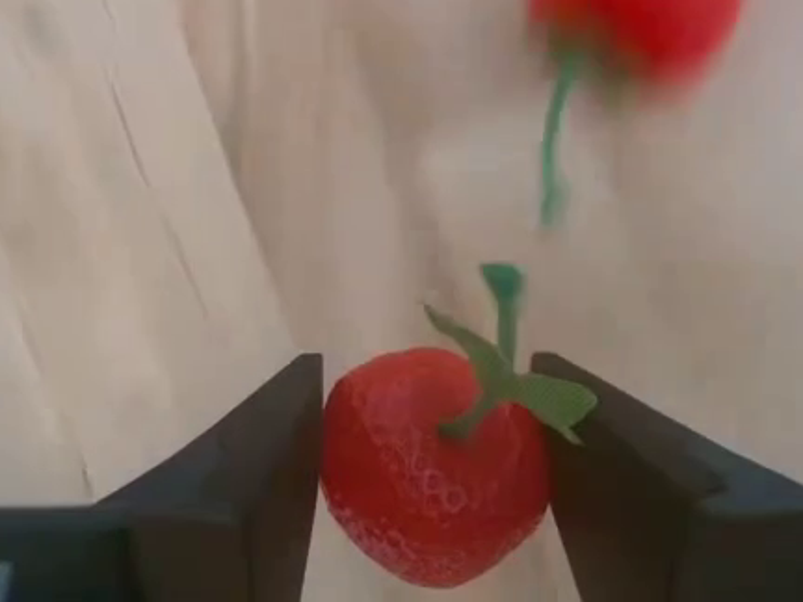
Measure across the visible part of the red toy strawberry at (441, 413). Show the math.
Real span ≈ 3.5 cm
Endpoints: (391, 353), (535, 526)
Span in the image = √((535 − 391)² + (526 − 353)²) = 225 px
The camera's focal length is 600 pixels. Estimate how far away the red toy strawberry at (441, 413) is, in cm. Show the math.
Depth = focal length × real span / span in the image = 600 × 3.5 / 225 = 9.3 cm
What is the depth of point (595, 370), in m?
0.15
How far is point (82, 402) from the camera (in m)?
0.21
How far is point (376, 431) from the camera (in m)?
0.09
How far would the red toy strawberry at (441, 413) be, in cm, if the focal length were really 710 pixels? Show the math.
Depth = focal length × real span / span in the image = 710 × 3.5 / 225 = 11.0 cm
